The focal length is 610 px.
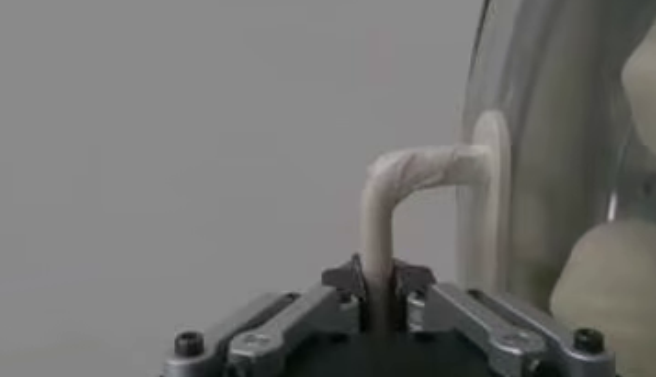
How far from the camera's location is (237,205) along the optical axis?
542 millimetres

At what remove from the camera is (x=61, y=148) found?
51.6cm

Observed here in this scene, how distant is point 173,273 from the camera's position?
53.4 cm

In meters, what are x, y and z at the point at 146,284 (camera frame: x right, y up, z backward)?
(-0.156, -0.081, -0.530)

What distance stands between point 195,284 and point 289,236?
0.091m

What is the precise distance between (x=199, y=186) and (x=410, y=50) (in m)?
0.227

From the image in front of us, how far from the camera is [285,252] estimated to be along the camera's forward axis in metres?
0.546

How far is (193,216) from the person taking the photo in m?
0.537

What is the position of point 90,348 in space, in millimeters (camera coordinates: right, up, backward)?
(-199, -133, -524)

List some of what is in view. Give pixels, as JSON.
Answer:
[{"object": "handle", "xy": [392, 190]}, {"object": "cover", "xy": [539, 32]}]

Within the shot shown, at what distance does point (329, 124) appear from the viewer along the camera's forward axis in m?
0.547

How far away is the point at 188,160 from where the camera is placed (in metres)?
0.537

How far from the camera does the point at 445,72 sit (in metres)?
0.548

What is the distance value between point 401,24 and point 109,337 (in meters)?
0.374

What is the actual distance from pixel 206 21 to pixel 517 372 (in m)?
0.458
